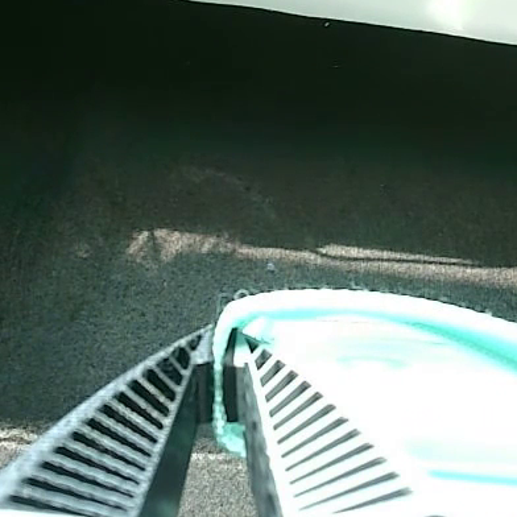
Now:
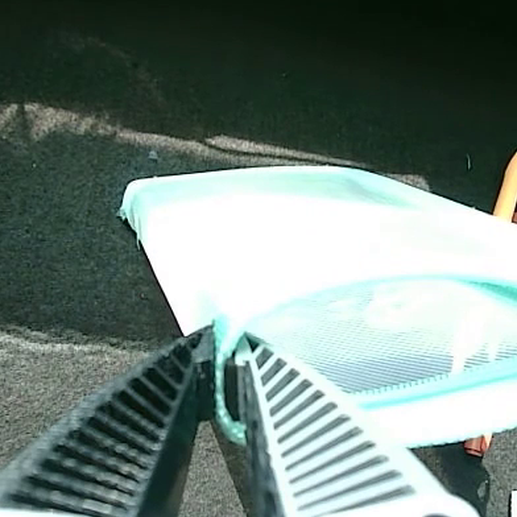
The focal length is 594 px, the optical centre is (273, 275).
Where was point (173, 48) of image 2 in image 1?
[281, 171]
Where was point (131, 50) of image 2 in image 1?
[245, 177]
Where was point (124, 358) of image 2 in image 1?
hidden
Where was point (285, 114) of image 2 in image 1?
[388, 219]
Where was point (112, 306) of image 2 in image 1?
hidden
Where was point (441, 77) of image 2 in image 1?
out of view
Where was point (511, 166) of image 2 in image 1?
out of view
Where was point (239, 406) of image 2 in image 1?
on the gripper
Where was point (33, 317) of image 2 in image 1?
hidden
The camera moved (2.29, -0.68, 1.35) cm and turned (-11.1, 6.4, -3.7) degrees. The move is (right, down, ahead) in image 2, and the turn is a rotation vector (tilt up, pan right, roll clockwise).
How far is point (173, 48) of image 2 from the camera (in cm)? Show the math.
Same point in image 1: (281, 171)
Lens distortion: small
With the camera's turn undone = (281, 171) rotated by (11.1, -6.4, 3.7) degrees = (224, 44)
Disparity in x = 224 - 173 = 51 px
Pixels from centre = 224 - 273 = -49 px
Depth = (focal length * move right - pixels from centre * move ahead) / disparity = (594 * 2.29 - (-49) * 1.35) / 51 = (1360.26 - (-66.15)) / 51 = 1426.41 / 51 = 28.0 cm
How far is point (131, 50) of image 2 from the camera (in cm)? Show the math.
Same point in image 1: (245, 177)
Lens distortion: small
With the camera's turn undone = (245, 177) rotated by (11.1, -6.4, 3.7) degrees = (185, 47)
Disparity in x = 185 - 131 = 54 px
Pixels from centre = 185 - 273 = -88 px
Depth = (focal length * move right - pixels from centre * move ahead) / disparity = (594 * 2.29 - (-88) * 1.35) / 54 = (1360.26 - (-118.8)) / 54 = 1479.06 / 54 = 27.4 cm
